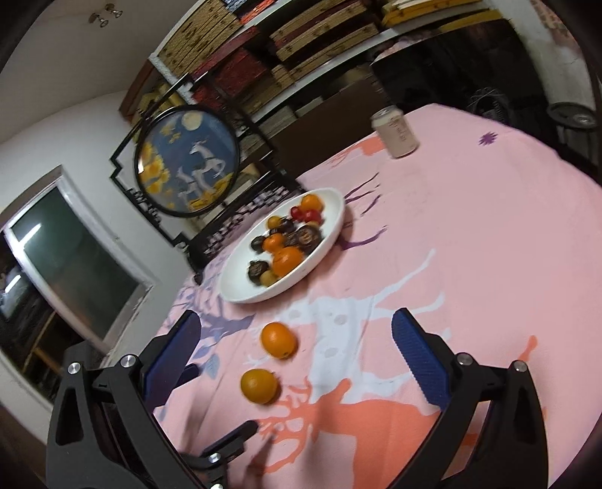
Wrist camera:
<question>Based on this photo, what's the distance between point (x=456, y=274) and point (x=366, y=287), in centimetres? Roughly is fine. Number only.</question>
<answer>9</answer>
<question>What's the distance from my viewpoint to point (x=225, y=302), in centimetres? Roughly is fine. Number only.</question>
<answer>39</answer>
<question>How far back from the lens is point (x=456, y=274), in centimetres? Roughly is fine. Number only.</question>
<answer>16</answer>
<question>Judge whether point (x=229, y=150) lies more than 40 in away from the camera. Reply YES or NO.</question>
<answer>NO.</answer>
